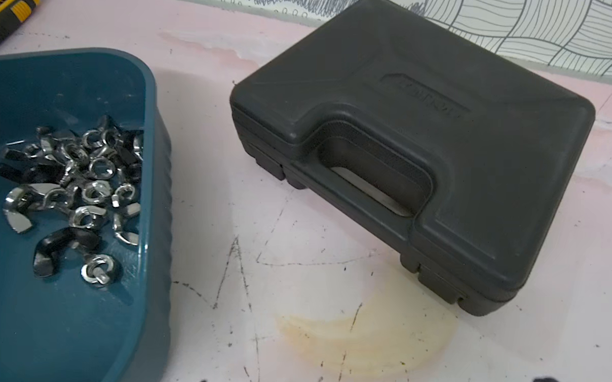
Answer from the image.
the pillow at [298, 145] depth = Not in view
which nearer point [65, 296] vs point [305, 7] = Point [65, 296]
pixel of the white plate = Not in view
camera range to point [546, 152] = 8.3 inches
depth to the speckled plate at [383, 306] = Not found
